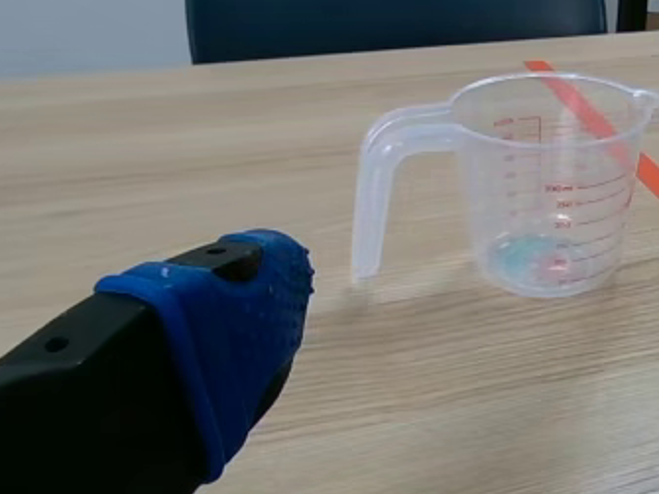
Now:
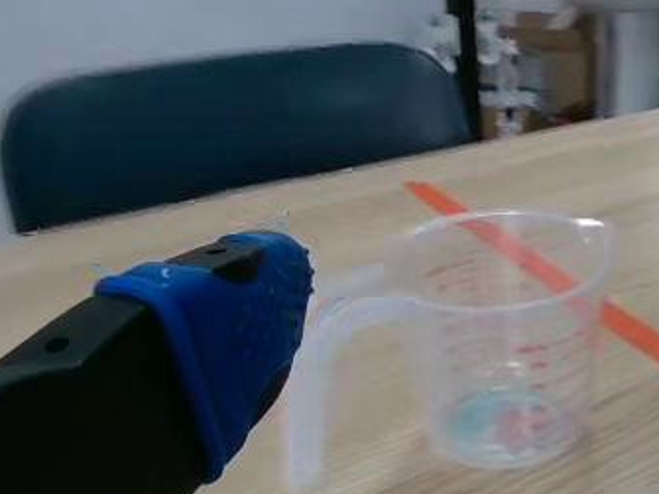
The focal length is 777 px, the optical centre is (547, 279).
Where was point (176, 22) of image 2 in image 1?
out of view
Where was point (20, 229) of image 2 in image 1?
[196, 60]
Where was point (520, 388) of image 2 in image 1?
[549, 225]
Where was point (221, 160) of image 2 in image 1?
[371, 22]
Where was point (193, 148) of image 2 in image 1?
[349, 8]
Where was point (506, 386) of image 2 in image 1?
[538, 221]
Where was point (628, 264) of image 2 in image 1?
out of view
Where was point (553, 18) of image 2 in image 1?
out of view
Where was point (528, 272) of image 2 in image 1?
[584, 132]
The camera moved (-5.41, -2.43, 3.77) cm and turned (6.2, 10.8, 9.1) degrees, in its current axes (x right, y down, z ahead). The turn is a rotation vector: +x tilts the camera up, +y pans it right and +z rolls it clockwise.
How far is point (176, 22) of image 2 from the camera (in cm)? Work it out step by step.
Same point in image 1: out of view, so can't triangulate
Estimated depth ≈ 207.0 cm
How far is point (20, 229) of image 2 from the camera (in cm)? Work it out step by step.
Same point in image 1: (196, 60)
Lens distortion: too large to triangulate
Estimated depth ≈ 64.3 cm
